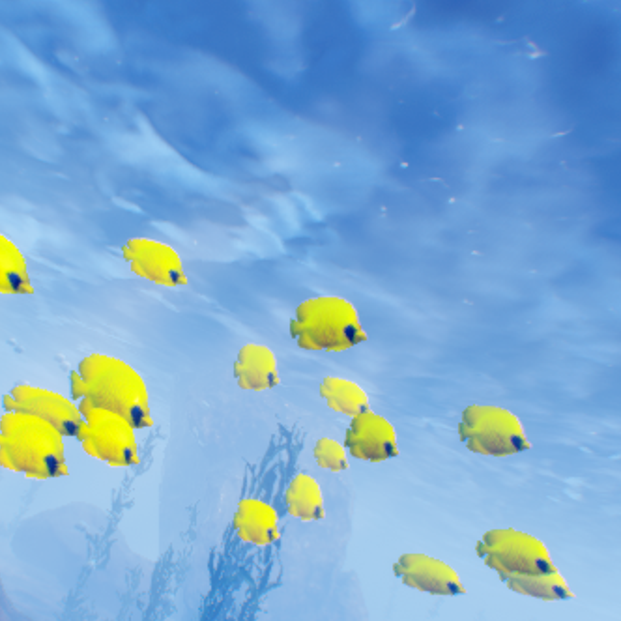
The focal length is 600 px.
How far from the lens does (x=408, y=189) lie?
45.6 ft

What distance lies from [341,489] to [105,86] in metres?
23.0

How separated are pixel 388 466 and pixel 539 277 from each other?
23.9 metres

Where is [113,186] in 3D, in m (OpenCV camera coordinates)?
(-5.91, -3.60, 17.63)

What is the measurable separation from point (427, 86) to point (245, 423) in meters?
21.5

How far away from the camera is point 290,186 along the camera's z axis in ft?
49.3

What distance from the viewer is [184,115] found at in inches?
548

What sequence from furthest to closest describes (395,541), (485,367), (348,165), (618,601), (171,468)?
1. (395,541)
2. (618,601)
3. (171,468)
4. (485,367)
5. (348,165)

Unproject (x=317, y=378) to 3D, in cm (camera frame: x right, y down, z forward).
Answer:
(13, 317, 2683)

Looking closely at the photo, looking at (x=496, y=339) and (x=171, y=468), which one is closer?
(x=496, y=339)

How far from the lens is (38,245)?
2381cm

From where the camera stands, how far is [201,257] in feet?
65.3

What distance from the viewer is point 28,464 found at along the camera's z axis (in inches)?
169

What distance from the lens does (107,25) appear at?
12.2 m

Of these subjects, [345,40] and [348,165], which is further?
[348,165]

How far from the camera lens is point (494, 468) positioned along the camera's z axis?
2969cm

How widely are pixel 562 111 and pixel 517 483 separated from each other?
23554mm

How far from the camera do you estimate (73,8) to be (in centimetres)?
1209

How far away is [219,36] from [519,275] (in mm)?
8612

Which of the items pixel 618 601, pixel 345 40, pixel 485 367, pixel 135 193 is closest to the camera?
pixel 345 40

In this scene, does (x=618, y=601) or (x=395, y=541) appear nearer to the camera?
(x=618, y=601)

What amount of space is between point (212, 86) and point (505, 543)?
10621 millimetres

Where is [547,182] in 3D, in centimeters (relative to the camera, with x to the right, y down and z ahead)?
(421, -222, 1257)
